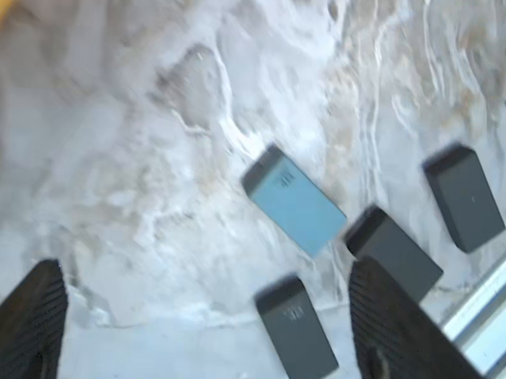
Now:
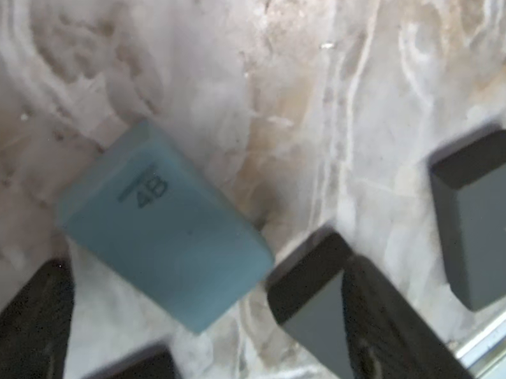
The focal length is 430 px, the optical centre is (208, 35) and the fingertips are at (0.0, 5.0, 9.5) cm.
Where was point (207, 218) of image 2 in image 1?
[312, 198]
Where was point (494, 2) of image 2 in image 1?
[438, 81]
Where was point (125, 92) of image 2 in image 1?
[269, 138]
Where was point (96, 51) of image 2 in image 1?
[257, 121]
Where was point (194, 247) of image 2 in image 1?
[308, 213]
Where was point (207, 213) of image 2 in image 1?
[312, 195]
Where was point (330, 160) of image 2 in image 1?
[368, 167]
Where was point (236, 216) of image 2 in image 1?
[326, 198]
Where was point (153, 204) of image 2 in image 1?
[288, 187]
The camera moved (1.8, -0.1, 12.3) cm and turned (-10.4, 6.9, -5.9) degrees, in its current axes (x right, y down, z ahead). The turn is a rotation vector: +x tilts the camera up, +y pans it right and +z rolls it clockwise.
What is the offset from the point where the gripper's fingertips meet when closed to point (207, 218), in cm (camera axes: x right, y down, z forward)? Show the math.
Match in image 1: (312, 198)
Lens distortion: small, but non-square pixels can throw off triangulation
Depth by eye ≈ 9.0 cm
Right of the camera ≈ 0.0 cm
Down from the camera ≈ 3.6 cm
From the fingertips = (right, down, depth) − fingertips = (0.0, 3.6, 9.0) − (0.0, 5.0, 9.5) = (0.0, -1.4, -0.5) cm
Between the fingers? maybe
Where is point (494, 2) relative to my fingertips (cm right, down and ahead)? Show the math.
Match in image 1: (438, 81)
Lens distortion: small
Corrected for the turn = (438, 81) rotated by (10.4, -6.9, 5.9) degrees = (372, 22)
Parallax in x = 372 − 494 = -122 px
Pixels from centre = 372 − 208 = 164 px
Depth = (focal length × move right − pixels from centre × move ahead) / parallax = (430 × 1.8 − 164 × 12.3) / (-122) = (774 − 2017.2) / (-122) = -1243.2 / (-122) = 10.2 cm
Right of the camera = (x − centre x) × depth / focal length = (494 − 208) × 10.2 / 430 = 6.8 cm
Down from the camera = (y − centre y) × depth / focal length = (2 − 35) × 10.2 / 430 = -0.8 cm
From the fingertips = (right, down, depth) − fingertips = (6.8, -0.8, 10.2) − (0.0, 5.0, 9.5) = (6.8, -5.8, 0.7) cm
Between the fingers? no
